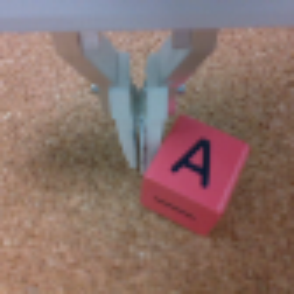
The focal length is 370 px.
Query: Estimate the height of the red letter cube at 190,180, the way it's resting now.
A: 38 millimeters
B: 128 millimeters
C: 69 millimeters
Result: A
